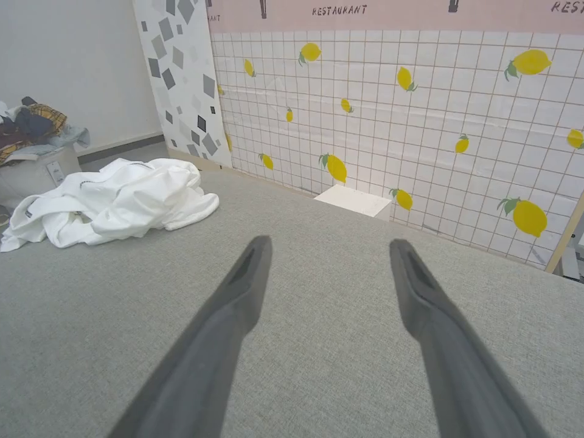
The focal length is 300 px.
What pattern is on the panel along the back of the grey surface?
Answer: It has a grid of thin dark lines on white with yellow lemons scattered over it.
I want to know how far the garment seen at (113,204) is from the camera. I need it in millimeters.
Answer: 392 mm
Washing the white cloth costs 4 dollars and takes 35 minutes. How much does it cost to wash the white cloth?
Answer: 4 dollars
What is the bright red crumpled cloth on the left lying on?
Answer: The crumpled cloth is white, not red, and it lies on a grey surface.
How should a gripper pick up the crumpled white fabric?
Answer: Pinch a raised fold and lift slowly so the fabric can hang loose without snagging.
